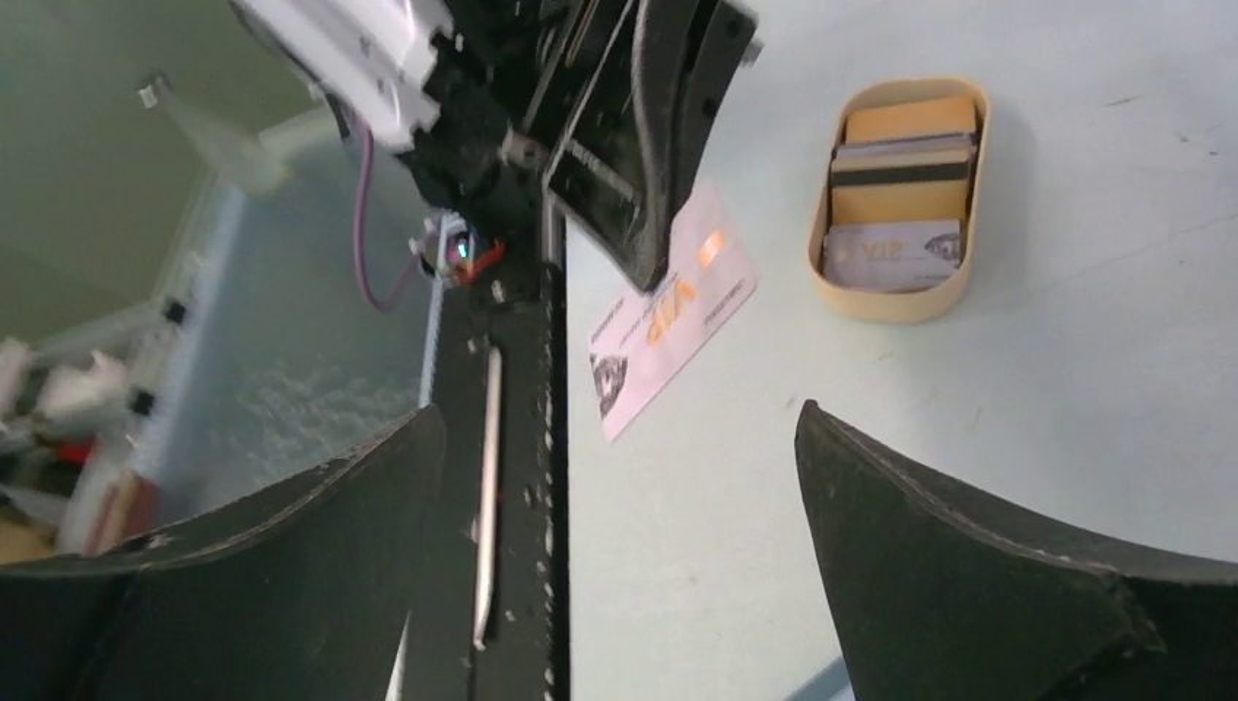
The distance from the camera to the card holder at (917, 189) is 43 cm.
Side to side, the width of the card holder at (917, 189) is about 10 cm.
From where the picture was taken, the tan oval tray at (904, 307) is about 40 cm away.
The estimated distance from the card holder at (917, 189) to the tan oval tray at (904, 307) is 9 cm.
